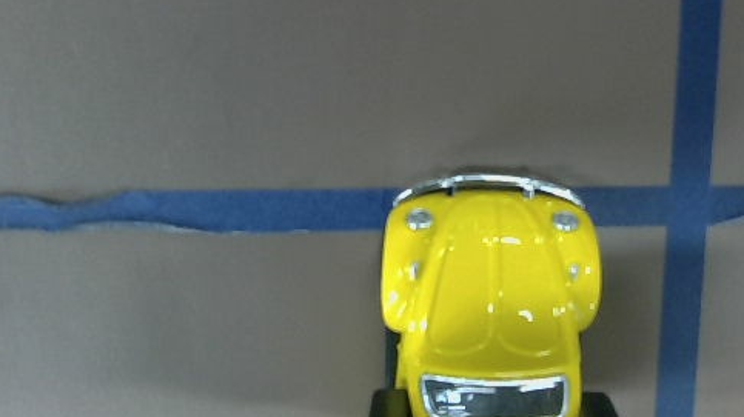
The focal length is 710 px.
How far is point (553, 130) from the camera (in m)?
0.168
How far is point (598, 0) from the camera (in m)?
0.164
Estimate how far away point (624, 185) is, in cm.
17.2
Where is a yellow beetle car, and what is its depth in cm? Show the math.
Location: (489, 262)
Edges: (398, 360), (579, 360)
Size in the image = 579 - 398 = 181 px
Physical size ~ 3.7 cm
Distance from the camera = focal length * physical size / size in the image = 710 * 3.7 / 181 = 14.5 cm
